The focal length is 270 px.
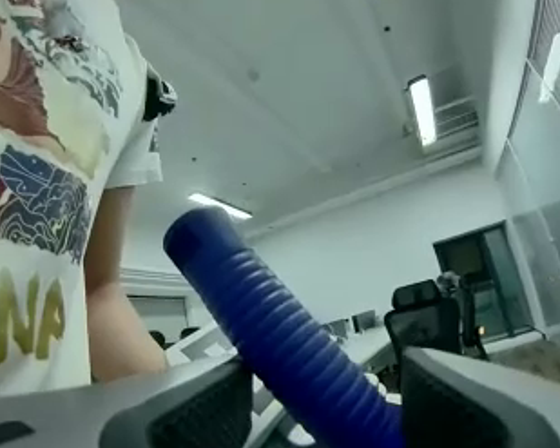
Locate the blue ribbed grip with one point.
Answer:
(292, 379)

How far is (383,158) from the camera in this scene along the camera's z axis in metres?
4.25

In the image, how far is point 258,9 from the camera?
85.45 inches

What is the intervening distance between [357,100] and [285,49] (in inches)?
45.99

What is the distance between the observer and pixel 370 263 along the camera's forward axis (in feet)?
14.05

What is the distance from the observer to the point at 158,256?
4896mm

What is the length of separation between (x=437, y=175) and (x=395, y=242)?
4.302 ft

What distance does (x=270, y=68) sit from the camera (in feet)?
9.01

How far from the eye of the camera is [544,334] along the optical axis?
2497mm

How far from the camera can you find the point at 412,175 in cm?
407.6

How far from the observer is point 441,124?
321.6 centimetres

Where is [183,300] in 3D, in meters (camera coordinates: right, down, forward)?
(-1.851, 1.442, 5.118)

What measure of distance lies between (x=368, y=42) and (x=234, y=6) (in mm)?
1409

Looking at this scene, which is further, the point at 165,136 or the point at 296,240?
the point at 296,240

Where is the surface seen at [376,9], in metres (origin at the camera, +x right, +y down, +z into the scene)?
(0.865, -2.095, 2.142)

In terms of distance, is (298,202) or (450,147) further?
(298,202)

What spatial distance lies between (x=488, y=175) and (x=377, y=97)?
2.21 m

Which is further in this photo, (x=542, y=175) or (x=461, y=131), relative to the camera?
(x=461, y=131)
